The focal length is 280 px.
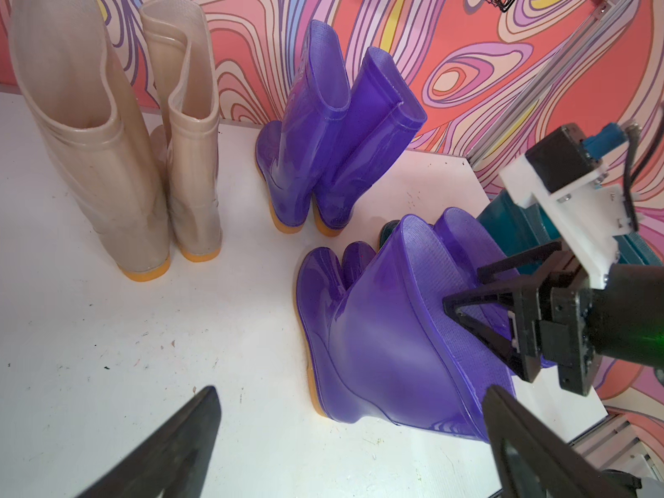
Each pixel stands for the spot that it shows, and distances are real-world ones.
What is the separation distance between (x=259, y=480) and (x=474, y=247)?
0.351 meters

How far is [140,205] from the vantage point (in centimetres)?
27.3

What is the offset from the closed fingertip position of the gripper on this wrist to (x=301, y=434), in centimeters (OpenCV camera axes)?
(-4.6, 18.1, 27.9)

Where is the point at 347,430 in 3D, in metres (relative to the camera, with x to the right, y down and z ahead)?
(0.024, 0.239, 0.395)

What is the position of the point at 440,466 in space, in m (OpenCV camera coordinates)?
(0.164, 0.305, 0.410)

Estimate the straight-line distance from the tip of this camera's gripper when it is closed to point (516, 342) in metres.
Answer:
0.154

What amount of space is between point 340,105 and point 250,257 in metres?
0.277

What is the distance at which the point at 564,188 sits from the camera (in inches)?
6.34

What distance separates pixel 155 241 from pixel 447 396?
1.146ft

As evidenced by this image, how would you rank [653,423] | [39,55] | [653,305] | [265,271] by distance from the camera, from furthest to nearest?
[653,423] > [265,271] > [39,55] > [653,305]

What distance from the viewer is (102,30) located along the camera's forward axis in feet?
0.741

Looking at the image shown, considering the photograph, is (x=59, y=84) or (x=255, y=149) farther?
(x=255, y=149)

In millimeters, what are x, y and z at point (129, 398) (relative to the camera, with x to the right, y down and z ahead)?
(-232, 161, 340)

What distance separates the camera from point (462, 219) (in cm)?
27.6

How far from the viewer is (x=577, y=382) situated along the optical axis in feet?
0.530

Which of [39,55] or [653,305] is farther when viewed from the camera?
[39,55]

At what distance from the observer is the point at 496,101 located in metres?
0.748

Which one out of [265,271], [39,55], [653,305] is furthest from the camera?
[265,271]

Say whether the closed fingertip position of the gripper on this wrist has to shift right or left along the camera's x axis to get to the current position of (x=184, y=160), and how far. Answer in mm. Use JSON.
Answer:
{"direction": "left", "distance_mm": 133}

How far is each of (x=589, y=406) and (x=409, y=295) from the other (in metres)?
0.668

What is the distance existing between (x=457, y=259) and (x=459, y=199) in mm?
570

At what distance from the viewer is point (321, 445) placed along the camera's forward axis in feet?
1.236

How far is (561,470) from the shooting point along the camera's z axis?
0.059 meters

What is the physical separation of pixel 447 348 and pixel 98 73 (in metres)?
0.315

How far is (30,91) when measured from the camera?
18.6 cm

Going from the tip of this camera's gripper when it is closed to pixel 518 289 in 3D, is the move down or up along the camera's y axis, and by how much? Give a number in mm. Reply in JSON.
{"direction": "up", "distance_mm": 24}

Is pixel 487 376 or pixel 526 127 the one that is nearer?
pixel 487 376
